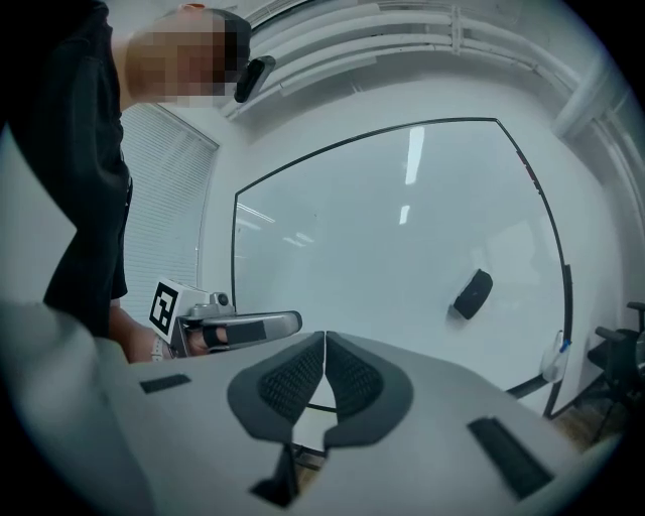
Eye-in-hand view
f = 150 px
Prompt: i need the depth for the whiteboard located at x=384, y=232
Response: 39.9 cm or so.

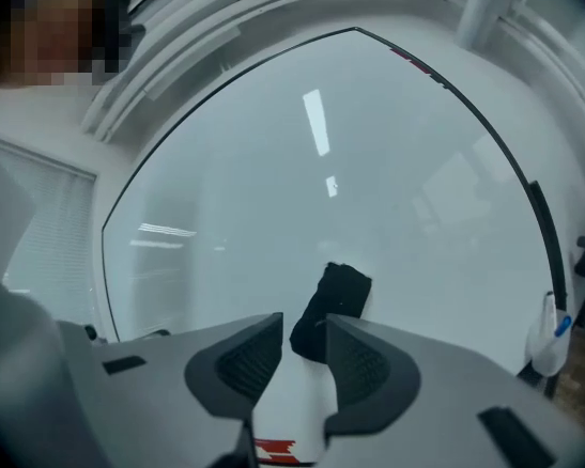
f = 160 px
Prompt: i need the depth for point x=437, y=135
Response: 17.8 cm or so.

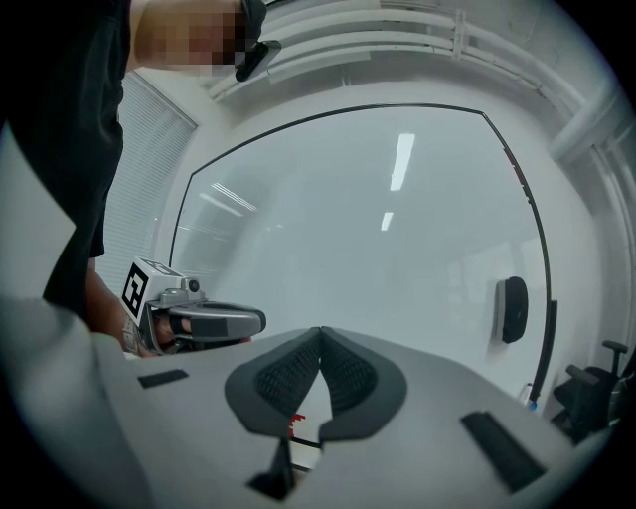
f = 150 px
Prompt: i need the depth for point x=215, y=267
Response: 38.7 cm or so.

